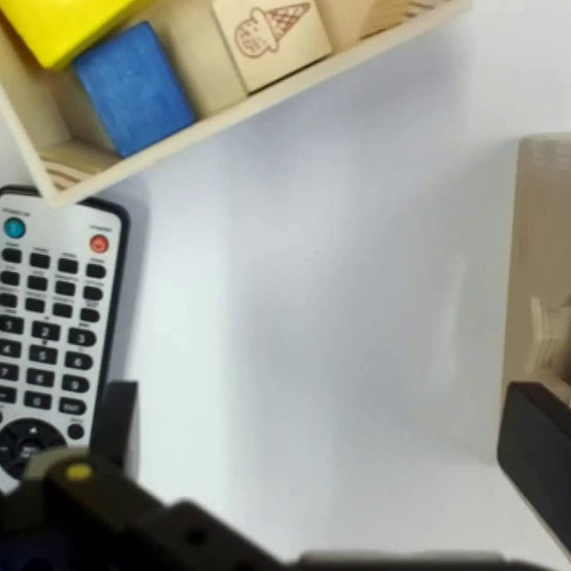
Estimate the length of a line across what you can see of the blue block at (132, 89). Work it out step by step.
Actual span ~ 3.1 cm
Edge pixels: (94, 110), (173, 69)
Span in pixels = sqrt((173 - 94)**2 + (110 - 69)**2) = 89 px
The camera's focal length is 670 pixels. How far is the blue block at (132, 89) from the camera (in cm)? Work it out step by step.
Distance = focal length * actual span / span in pixels = 670 * 3.1 / 89 = 23.3 cm
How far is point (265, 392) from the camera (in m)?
0.286
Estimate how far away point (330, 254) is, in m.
0.266
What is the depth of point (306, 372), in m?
0.283
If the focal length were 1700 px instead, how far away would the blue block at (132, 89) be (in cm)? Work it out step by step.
Distance = focal length * actual span / span in pixels = 1700 * 3.1 / 89 = 59.2 cm
